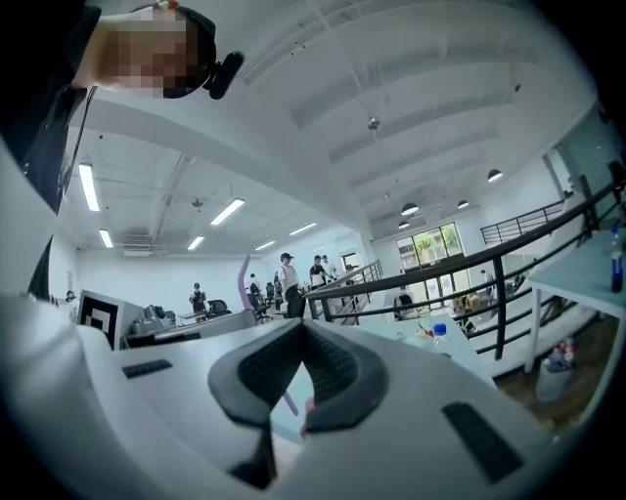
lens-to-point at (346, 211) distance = 10.5 ft
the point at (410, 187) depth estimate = 15.8 ft
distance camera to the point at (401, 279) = 3.0 ft
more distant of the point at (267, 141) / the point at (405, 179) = the point at (405, 179)
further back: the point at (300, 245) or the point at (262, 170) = the point at (300, 245)
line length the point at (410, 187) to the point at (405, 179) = 2.5 ft
